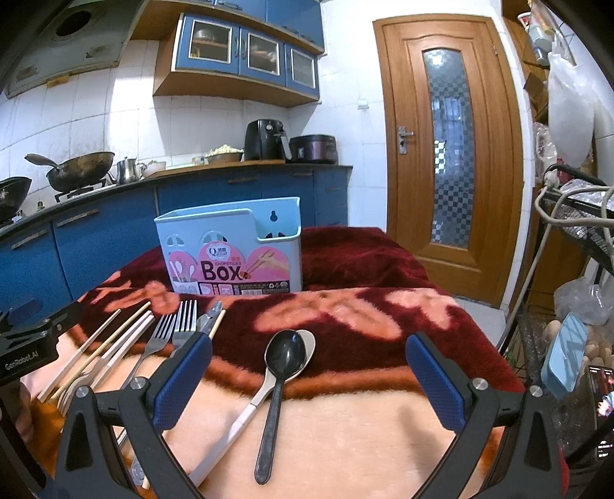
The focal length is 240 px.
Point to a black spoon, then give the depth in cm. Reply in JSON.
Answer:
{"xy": [278, 380], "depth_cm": 14.7}

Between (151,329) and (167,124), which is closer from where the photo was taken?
(151,329)

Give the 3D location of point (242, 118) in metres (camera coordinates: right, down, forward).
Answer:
(-0.435, -0.989, 1.310)

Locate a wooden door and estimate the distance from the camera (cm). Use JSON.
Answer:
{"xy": [449, 154], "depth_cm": 107.5}

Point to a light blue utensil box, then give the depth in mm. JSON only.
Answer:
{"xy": [230, 250], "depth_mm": 261}

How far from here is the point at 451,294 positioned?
4.355ft

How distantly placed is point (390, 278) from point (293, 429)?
24.7 cm

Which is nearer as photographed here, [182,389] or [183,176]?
[182,389]

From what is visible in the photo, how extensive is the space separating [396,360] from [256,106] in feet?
5.741

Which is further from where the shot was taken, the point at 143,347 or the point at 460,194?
the point at 460,194

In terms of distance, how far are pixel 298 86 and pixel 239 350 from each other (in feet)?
5.334

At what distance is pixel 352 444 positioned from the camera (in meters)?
0.103

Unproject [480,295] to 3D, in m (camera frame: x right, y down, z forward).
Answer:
(1.094, 0.185, 1.195)

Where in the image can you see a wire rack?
(578, 240)

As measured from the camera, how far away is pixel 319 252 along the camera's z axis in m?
0.409

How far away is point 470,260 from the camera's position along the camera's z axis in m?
1.193

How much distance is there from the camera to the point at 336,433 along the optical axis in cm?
11.1

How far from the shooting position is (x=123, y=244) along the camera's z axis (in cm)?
57.1

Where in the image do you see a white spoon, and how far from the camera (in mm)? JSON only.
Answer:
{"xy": [246, 415], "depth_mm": 122}

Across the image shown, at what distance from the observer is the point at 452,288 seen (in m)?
1.316

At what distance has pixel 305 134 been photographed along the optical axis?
160.1 centimetres

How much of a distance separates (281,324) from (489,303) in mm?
1524
